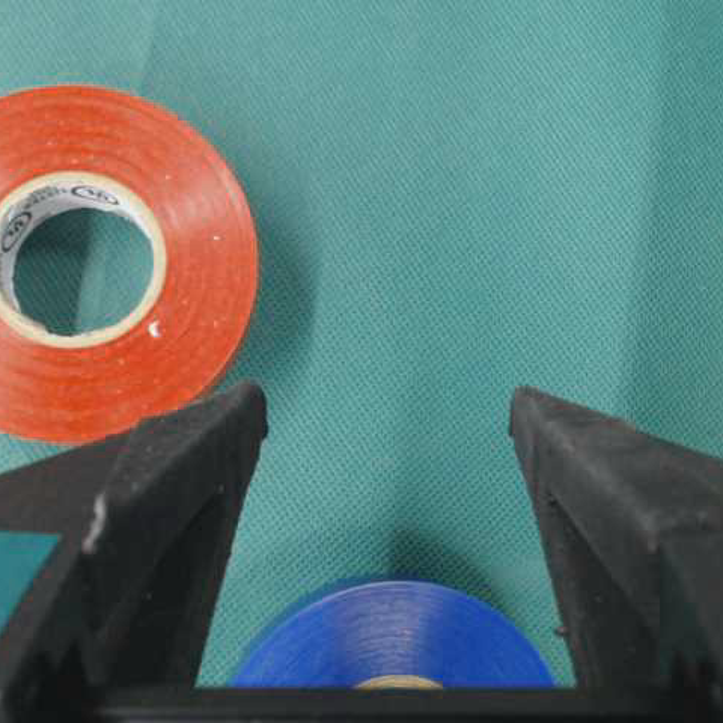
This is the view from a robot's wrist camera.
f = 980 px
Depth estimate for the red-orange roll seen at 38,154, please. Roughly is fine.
About 8 in.
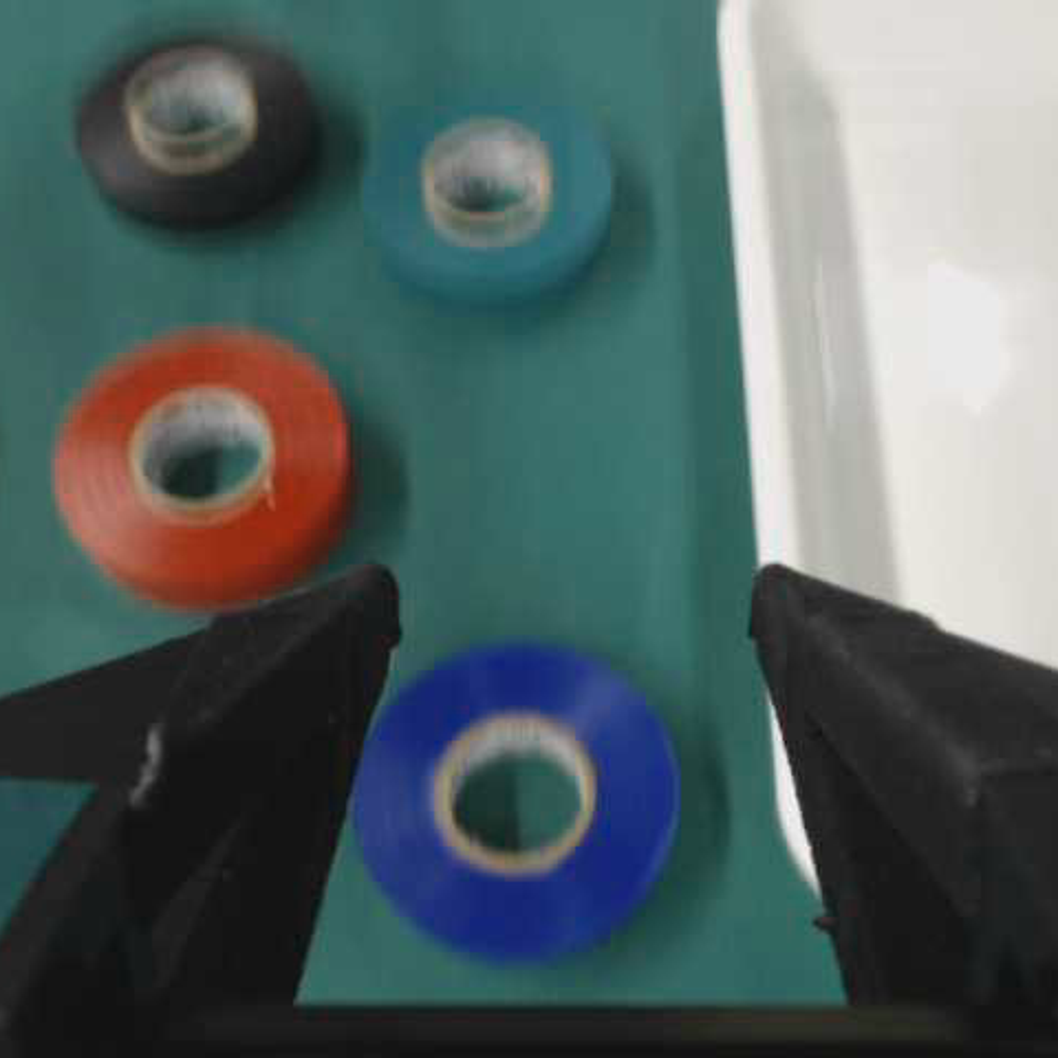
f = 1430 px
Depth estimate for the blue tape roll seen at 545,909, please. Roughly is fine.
About 12 in.
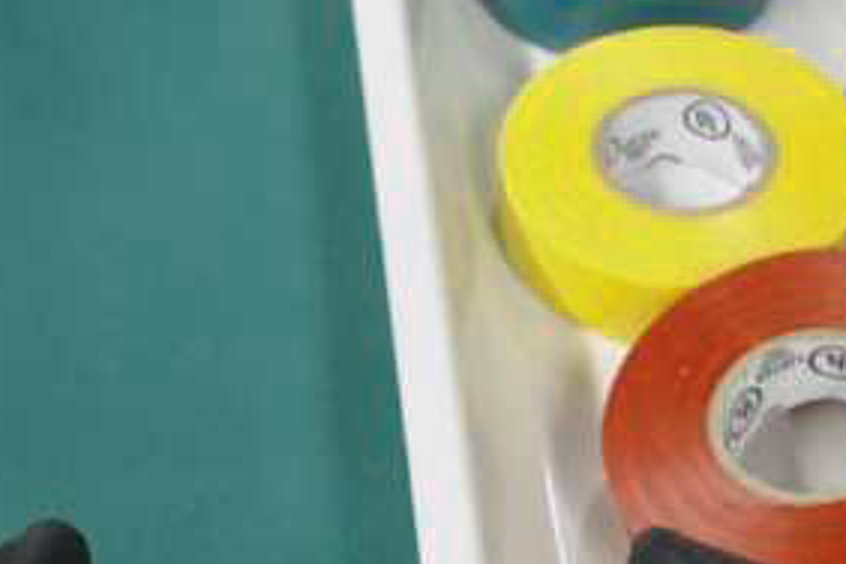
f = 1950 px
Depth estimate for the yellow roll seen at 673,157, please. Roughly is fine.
About 16 in.
